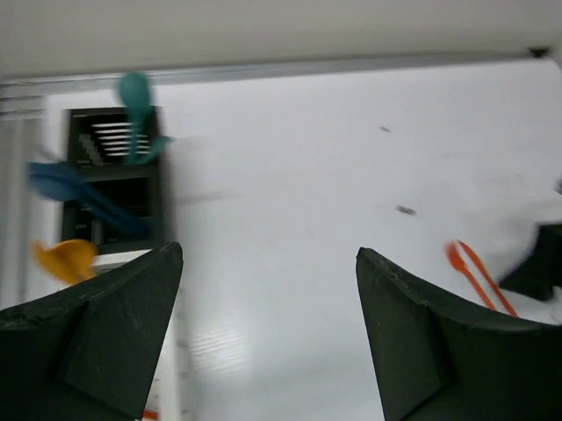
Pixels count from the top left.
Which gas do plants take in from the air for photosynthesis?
Plants take in carbon dioxide for photosynthesis.
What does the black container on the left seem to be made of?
It seems to be made of plastic.
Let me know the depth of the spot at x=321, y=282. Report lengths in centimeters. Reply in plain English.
50.2 centimetres or so.
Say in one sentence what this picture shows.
A blurry view past two dark gripper fingers shows a white tabletop with a black container and colourful utensil-like items on the left, and two thin orange-red items on the right.
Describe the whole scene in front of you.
You are looking over a mostly bare white surface, with your two dark gripper fingers at the bottom of the view. On the left, a black container has teal and blue utensil-like items at it, with a yellow-orange item nearby. On the right lie two thin orange-red items next to something black, and a few small dark bits are scattered on the surface.
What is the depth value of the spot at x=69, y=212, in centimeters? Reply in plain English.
It's about 36.4 centimetres away.
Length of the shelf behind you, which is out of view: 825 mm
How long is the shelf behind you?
The shelf behind you is 825 mm long.
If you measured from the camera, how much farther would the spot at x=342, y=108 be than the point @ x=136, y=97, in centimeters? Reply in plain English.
The gap is 32.8 centimetres.
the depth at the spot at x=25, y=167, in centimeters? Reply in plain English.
About 50.3 centimetres.
